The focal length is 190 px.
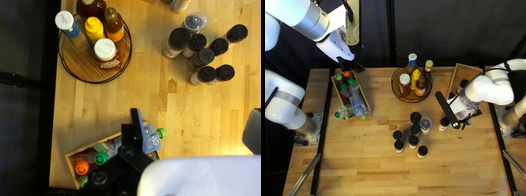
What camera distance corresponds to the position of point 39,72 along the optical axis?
0.835 metres

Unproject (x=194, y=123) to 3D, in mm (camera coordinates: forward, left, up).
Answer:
(637, -206, -83)

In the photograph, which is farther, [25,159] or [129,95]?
[25,159]

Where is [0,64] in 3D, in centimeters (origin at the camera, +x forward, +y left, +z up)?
(59.8, 43.0, 11.2)

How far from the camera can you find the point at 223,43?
0.539 m

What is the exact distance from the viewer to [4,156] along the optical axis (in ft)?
1.986

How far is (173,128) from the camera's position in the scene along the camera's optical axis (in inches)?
25.05

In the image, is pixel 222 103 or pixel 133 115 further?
pixel 222 103

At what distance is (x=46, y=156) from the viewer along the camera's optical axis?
2.918 ft

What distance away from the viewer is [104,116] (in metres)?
0.639

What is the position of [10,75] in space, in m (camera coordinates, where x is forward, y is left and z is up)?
(0.639, 0.424, 0.078)

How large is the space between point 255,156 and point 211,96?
59.3cm

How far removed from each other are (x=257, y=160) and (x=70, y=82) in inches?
24.55

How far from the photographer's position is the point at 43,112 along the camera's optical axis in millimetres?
843

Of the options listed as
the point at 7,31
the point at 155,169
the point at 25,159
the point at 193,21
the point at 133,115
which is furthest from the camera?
the point at 25,159

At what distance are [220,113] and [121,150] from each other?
0.608m

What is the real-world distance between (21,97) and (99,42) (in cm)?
43.1

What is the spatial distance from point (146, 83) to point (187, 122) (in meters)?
0.183

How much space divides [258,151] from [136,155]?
0.314 ft

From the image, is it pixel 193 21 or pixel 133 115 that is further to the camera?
pixel 193 21

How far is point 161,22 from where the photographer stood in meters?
0.654

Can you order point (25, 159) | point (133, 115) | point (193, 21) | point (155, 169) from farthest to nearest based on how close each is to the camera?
point (25, 159) → point (193, 21) → point (133, 115) → point (155, 169)

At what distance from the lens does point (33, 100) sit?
780 mm
